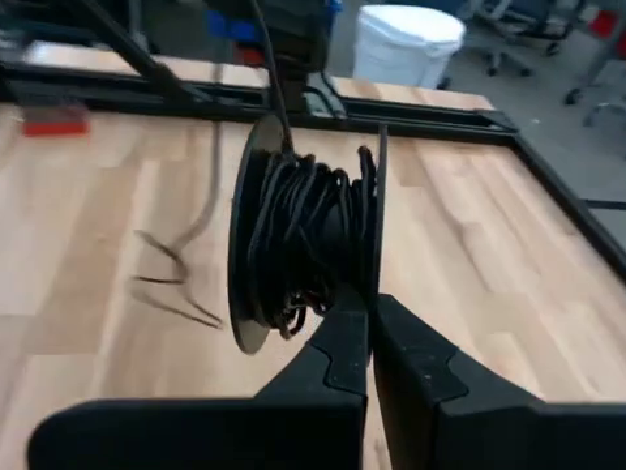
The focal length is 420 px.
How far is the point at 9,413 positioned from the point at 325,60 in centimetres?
49.4

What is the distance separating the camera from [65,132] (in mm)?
493

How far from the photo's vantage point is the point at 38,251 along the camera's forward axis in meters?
0.370

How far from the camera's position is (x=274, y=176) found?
0.127 metres

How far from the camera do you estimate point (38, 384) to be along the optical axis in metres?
0.290

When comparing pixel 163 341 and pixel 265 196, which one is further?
pixel 163 341

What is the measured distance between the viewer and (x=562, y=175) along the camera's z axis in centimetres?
224.8

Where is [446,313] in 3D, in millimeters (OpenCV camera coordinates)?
(127, 75, 395)

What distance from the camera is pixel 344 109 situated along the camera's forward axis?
60.4 cm

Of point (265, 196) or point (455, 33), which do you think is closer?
point (265, 196)

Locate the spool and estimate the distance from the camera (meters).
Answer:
(301, 248), 0.122 meters

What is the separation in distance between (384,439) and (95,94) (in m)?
0.515

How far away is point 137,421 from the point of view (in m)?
0.035

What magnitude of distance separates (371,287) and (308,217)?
30 mm

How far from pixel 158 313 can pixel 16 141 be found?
28.8cm

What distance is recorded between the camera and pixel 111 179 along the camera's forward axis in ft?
1.484

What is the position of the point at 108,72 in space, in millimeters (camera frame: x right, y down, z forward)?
(-274, -218, 574)

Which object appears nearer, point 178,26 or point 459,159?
point 459,159
